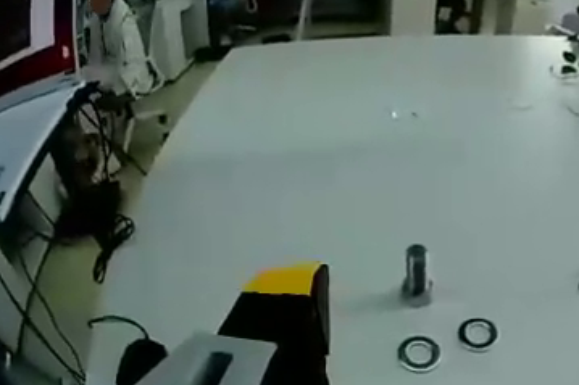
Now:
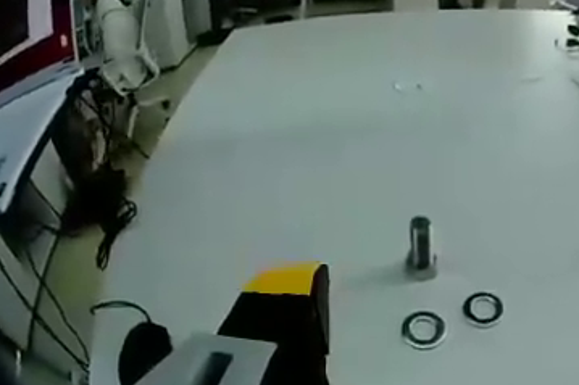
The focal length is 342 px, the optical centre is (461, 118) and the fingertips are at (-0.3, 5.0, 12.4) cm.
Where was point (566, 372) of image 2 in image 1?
out of view
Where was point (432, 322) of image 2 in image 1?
[427, 346]
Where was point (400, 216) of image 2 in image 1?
[397, 242]
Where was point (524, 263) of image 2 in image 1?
[519, 289]
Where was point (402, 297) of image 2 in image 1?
[398, 322]
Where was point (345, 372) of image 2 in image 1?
out of view
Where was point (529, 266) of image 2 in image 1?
[523, 292]
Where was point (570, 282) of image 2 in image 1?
[564, 307]
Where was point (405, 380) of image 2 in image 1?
out of view
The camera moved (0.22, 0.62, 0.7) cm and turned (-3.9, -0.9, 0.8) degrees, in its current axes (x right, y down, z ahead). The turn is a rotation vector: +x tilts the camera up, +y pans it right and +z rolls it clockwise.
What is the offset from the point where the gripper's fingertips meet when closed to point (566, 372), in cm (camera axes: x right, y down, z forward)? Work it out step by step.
Match in image 1: out of view, so can't triangulate
Estimated depth ~ 21.1 cm
Right of the camera ~ 8.6 cm
Down from the camera ~ 20.7 cm
Offset = (right, down, depth) - fingertips = (8.6, 20.7, 21.1) - (-0.3, 5.0, 12.4) = (8.9, 15.7, 8.7) cm
Between the fingers? no
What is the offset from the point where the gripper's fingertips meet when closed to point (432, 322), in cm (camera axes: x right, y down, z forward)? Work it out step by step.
Match in image 1: (427, 346)
Lens distortion: too large to triangulate
Estimated depth ~ 25.2 cm
Right of the camera ~ -2.4 cm
Down from the camera ~ 17.3 cm
Offset = (right, down, depth) - fingertips = (-2.4, 17.3, 25.2) - (-0.3, 5.0, 12.4) = (-2.1, 12.3, 12.8) cm
Between the fingers? no
